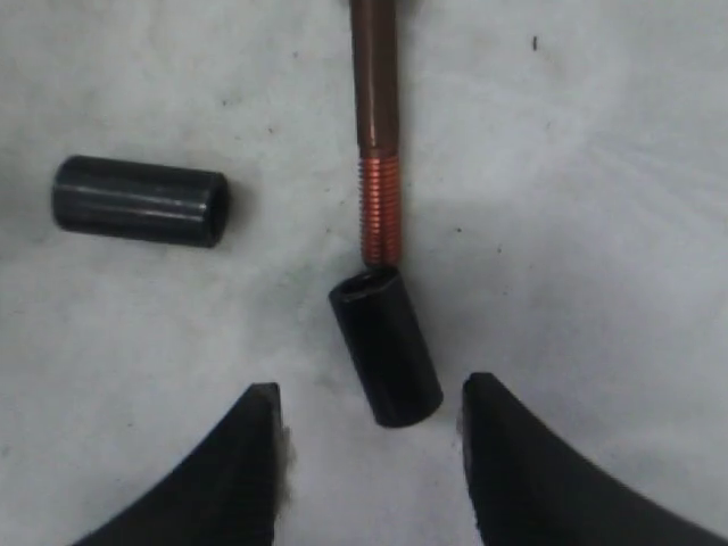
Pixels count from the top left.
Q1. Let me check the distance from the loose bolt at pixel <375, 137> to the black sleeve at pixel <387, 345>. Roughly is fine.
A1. 5 centimetres

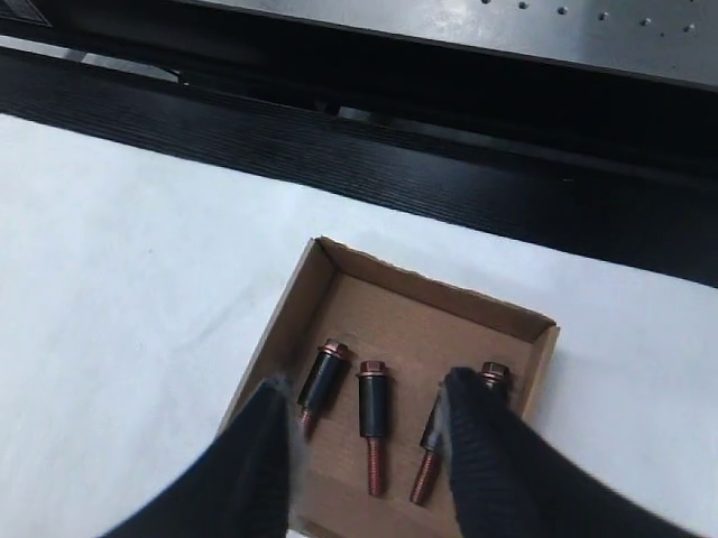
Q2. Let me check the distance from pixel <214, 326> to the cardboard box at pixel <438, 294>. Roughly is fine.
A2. 17 centimetres

